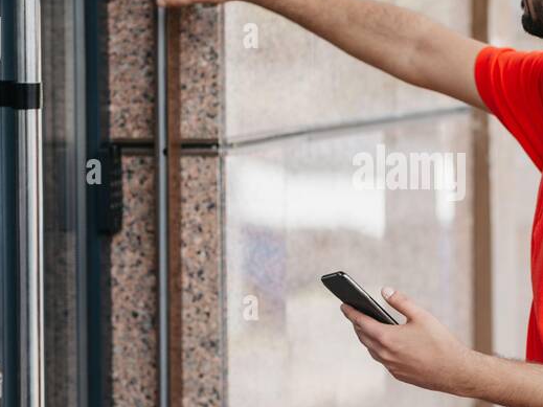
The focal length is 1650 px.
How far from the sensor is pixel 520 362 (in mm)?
2570

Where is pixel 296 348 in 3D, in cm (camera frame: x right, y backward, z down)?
(6, -400, 35)

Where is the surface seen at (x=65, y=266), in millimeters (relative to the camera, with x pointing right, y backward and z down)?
(-444, -3620, 136)

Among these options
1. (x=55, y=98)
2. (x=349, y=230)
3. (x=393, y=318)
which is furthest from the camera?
(x=349, y=230)

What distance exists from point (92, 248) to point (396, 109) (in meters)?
1.19

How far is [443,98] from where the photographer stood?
191 inches

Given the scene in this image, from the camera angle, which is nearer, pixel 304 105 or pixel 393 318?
pixel 393 318

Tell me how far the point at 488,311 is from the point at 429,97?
0.77 metres

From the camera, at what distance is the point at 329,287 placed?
2569 millimetres

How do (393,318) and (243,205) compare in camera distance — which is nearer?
(393,318)

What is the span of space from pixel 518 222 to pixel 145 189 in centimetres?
218

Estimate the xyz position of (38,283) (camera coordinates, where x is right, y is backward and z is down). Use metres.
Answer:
(-0.48, -3.47, 0.16)

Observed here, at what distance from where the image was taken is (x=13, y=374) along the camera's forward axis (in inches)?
136

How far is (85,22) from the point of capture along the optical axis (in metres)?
3.66

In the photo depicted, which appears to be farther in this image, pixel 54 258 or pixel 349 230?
pixel 349 230

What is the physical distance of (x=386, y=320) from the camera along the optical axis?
2640 mm

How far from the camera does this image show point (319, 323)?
4115 mm

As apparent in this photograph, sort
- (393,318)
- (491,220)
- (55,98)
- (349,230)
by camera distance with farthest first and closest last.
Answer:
(491,220) > (349,230) > (55,98) > (393,318)

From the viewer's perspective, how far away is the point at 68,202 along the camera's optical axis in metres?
3.64

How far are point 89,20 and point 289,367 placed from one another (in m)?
0.96

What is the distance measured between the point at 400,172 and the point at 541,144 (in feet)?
4.24

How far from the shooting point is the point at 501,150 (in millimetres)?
5275

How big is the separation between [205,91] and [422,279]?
1331 mm
